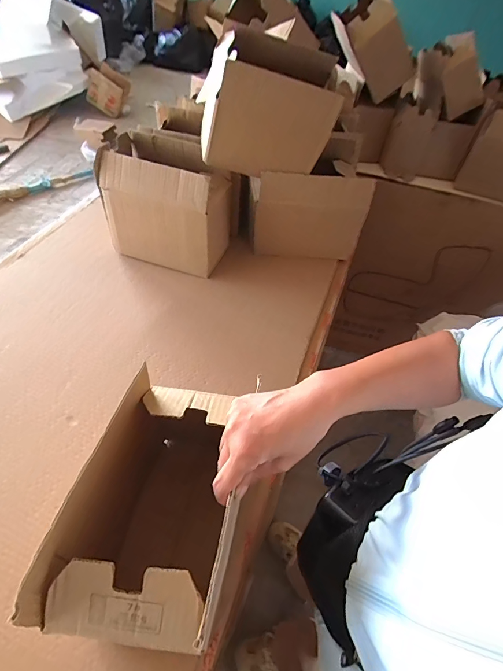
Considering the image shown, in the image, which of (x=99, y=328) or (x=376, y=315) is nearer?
(x=99, y=328)

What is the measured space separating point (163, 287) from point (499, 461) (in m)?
0.641

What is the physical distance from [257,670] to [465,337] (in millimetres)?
1061

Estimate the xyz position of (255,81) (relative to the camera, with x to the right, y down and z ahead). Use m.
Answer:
(0.005, -0.371, 0.524)

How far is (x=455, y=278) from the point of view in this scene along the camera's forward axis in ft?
4.376

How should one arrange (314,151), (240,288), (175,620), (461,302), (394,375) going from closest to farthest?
(175,620) → (394,375) → (314,151) → (240,288) → (461,302)

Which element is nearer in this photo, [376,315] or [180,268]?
[180,268]

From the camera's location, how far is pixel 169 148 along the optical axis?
73.2 centimetres

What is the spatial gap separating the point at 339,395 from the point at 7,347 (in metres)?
0.601

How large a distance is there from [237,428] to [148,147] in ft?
2.227

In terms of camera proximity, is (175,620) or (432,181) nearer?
(175,620)

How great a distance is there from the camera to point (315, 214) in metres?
0.768

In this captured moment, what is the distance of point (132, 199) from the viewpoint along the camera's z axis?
69.5cm

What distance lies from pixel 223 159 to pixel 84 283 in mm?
378

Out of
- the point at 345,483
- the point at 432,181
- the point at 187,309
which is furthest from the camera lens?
the point at 432,181

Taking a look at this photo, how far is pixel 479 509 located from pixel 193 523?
380mm

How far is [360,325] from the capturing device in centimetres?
155.3

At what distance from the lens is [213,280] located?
2.582 feet

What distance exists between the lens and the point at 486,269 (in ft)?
4.222

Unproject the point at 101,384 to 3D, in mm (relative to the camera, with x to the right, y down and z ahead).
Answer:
(-253, 83, 604)

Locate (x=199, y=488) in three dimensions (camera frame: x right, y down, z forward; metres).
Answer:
(-0.076, 0.225, 0.528)

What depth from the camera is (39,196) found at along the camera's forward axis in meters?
2.285

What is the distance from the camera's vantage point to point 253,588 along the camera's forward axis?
1.055 meters
